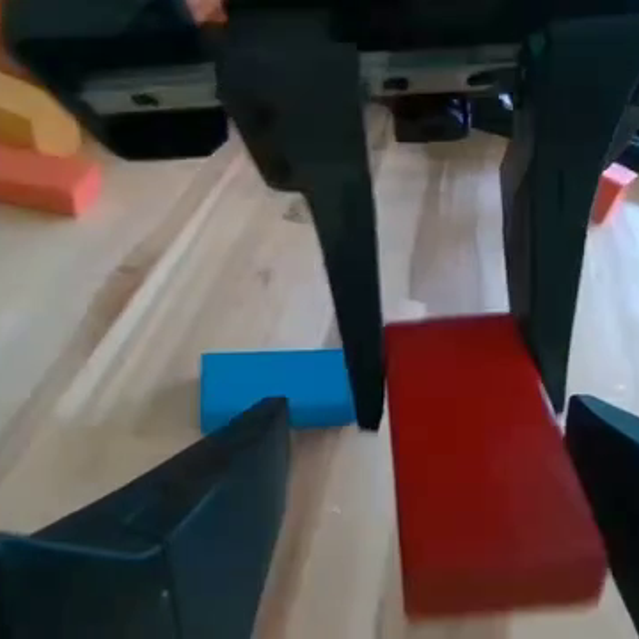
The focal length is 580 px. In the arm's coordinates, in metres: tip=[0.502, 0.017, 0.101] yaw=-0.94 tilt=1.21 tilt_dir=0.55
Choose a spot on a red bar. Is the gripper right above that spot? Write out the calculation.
Red bar: pixel (499, 535)
Going straight down, the gripper lands at: (439, 419)
Gap right in the image ≈ 0.005 m
Gap up in the image ≈ -0.027 m
Image right, in the arm's axes = (cos(yaw), sin(yaw)) = (cos(-0.94), sin(-0.94)) = (0.590, -0.808)
Image up, in the arm's axes = (-sin(yaw), cos(yaw)) = (0.808, 0.590)
Move = gap right × image right + gap up × image up = 0.005 × (0.590, -0.808) + (-0.027) × (0.808, 0.590) = (-0.019, -0.020) m
New position = tip + move = (0.502, 0.017) + (-0.019, -0.020) = (0.483, -0.003) m
Distance to move = √((-0.019)² + (-0.020)²) = 0.028 m
Lined up (within 0.02 m)? 0.028 ≥ 0.02, so no
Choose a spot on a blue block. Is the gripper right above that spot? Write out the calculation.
Blue block: pixel (302, 375)
Going straight down, the gripper lands at: (439, 419)
Gap right in the image ≈ -0.024 m
Gap up in the image ≈ 0.087 m
Image right, in the arm's axes = (cos(yaw), sin(yaw)) = (cos(-0.94), sin(-0.94)) = (0.590, -0.808)
Image up, in the arm's axes = (-sin(yaw), cos(yaw)) = (0.808, 0.590)
Move = gap right × image right + gap up × image up = -0.024 × (0.590, -0.808) + 0.087 × (0.808, 0.590) = (0.056, 0.071) m
New position = tip + move = (0.502, 0.017) + (0.056, 0.071) = (0.558, 0.088) m
Distance to move = √(0.056² + 0.071²) = 0.090 m
Lined up (within 0.02 m)? 0.090 ≥ 0.02, so no
